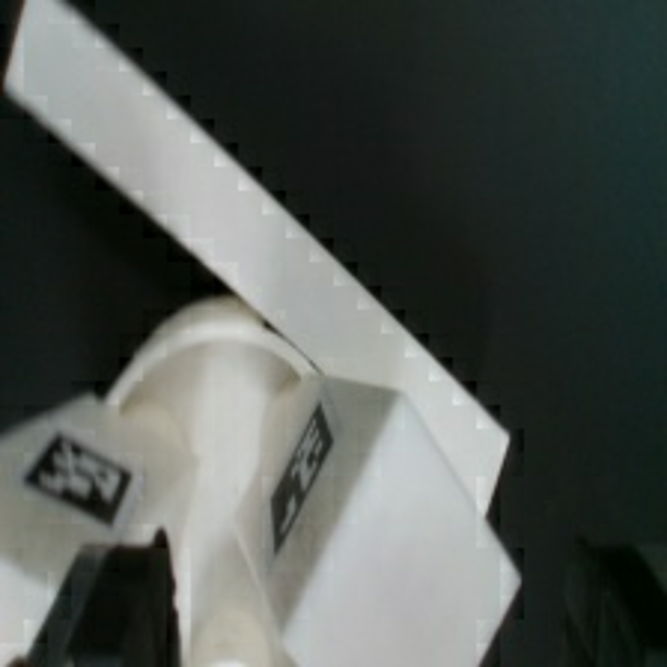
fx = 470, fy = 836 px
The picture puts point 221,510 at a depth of 177 millimetres.
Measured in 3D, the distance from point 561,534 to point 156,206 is 181 millimetres.
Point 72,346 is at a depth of 170 millimetres.
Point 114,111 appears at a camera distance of 138 millimetres.
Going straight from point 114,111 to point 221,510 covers 87 millimetres.
